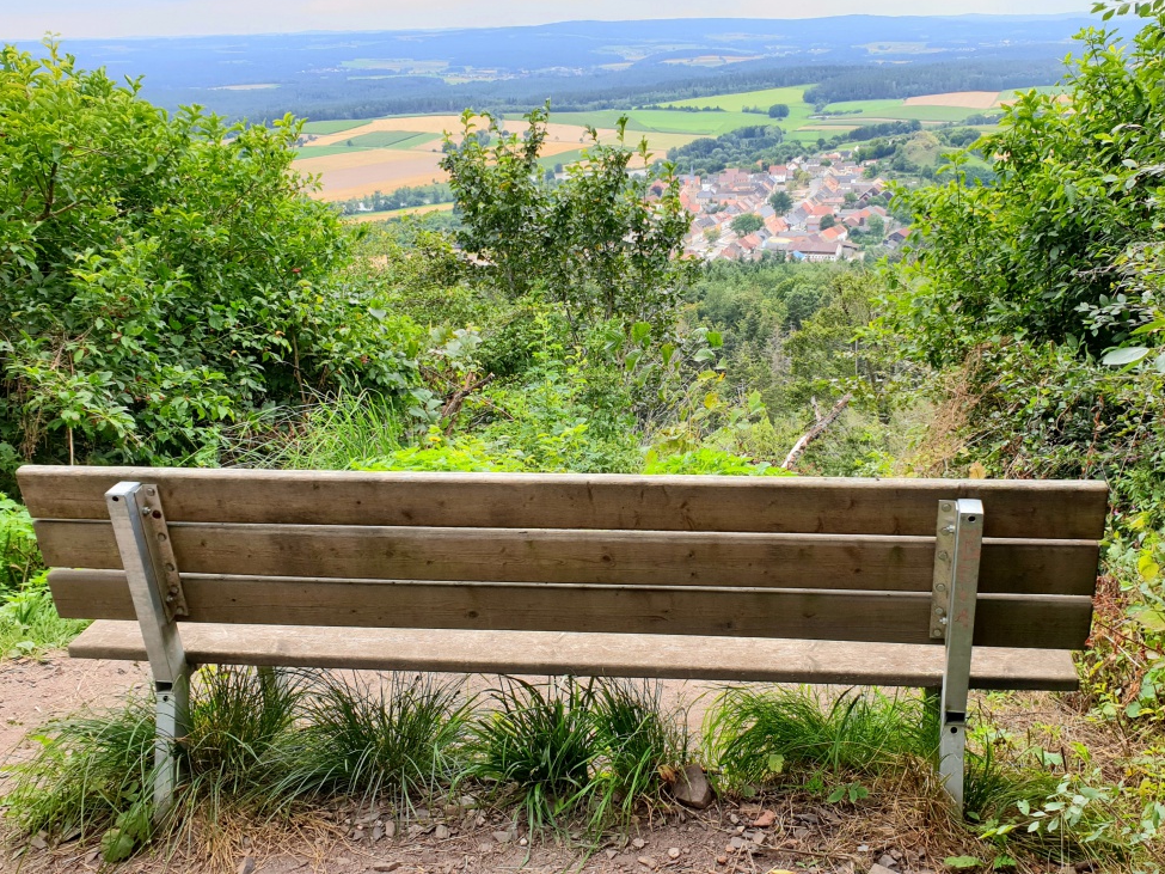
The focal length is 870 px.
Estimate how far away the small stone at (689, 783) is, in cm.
216.6
